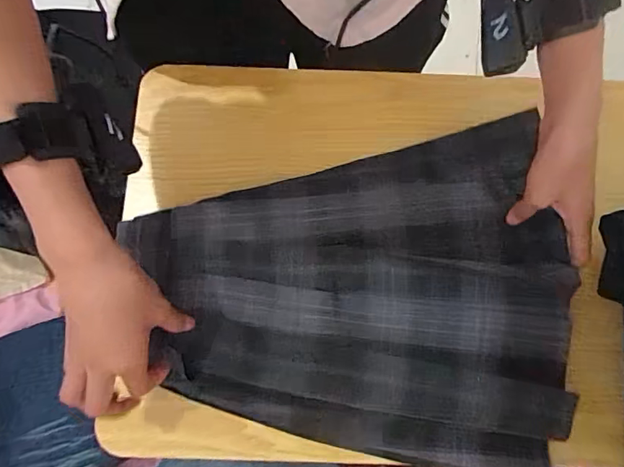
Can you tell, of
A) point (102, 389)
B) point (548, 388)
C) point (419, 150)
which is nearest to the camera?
point (102, 389)

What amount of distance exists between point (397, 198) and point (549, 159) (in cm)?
14.7

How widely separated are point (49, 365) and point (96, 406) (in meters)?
0.440

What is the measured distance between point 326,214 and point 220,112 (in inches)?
6.43

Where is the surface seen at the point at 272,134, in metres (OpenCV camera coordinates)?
(-0.041, -0.107, 0.505)

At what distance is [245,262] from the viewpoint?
43.9cm

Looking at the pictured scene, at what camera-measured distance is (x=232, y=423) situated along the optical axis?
1.439 feet

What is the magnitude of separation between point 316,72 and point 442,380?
350mm

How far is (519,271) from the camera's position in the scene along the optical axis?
16.60 inches

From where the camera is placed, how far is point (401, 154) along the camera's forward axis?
1.562 ft

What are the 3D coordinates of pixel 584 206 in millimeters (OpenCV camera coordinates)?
(233, -23, 376)

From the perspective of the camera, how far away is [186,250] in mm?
434

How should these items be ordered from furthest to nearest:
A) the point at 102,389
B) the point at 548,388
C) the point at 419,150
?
the point at 419,150 > the point at 548,388 > the point at 102,389

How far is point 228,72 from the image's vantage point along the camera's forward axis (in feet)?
1.712

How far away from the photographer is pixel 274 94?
0.517 meters

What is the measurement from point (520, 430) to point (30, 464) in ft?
2.179

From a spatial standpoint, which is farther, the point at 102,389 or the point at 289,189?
the point at 289,189

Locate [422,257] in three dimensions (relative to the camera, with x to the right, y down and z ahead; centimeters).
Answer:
(10.9, 2.4, 44.6)

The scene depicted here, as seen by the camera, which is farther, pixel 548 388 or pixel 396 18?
pixel 396 18

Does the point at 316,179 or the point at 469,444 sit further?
the point at 316,179

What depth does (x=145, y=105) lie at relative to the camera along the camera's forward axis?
0.509 meters

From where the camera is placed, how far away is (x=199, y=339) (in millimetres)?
416

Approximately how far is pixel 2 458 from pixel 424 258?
2.181 feet
